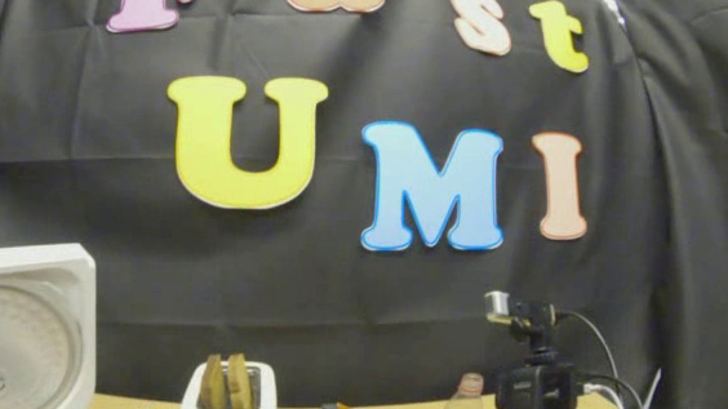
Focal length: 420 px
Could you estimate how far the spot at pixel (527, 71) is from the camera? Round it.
The z-distance from the camera to the spot at pixel (527, 71) is 111 cm.
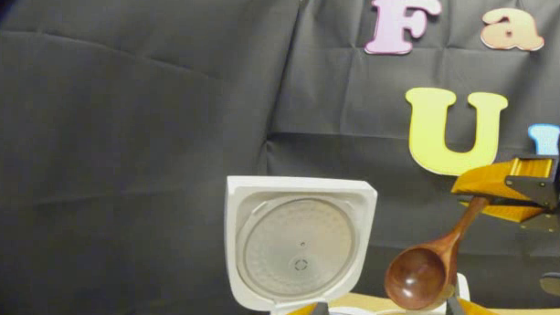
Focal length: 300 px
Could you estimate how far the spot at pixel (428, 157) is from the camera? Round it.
The z-distance from the camera to the spot at pixel (428, 157) is 88 cm.
